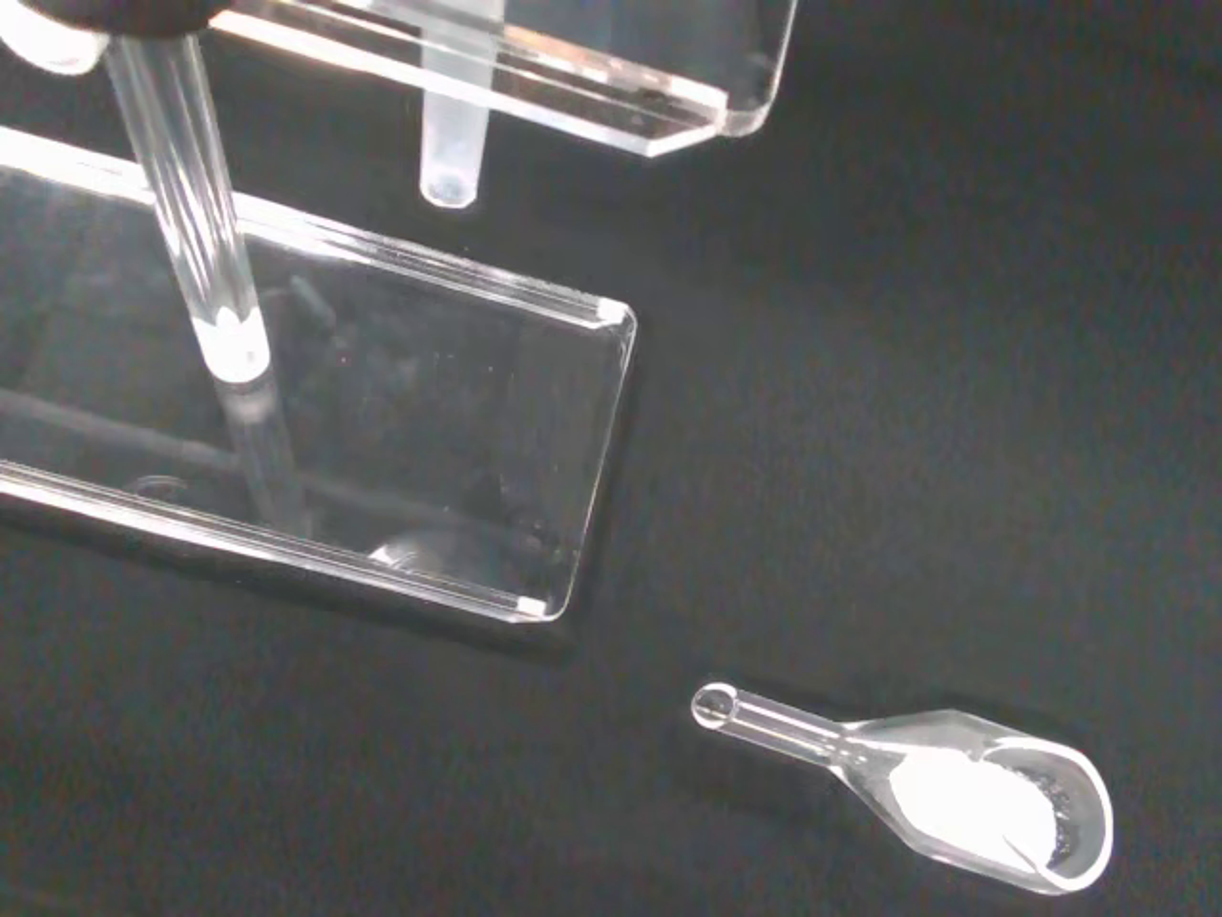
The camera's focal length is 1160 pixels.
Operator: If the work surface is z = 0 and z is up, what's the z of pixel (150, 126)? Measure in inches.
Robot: around 4.0 in
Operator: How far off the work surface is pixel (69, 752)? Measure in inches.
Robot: around 0.0 in
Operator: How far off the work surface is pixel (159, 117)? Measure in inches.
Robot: around 4.1 in
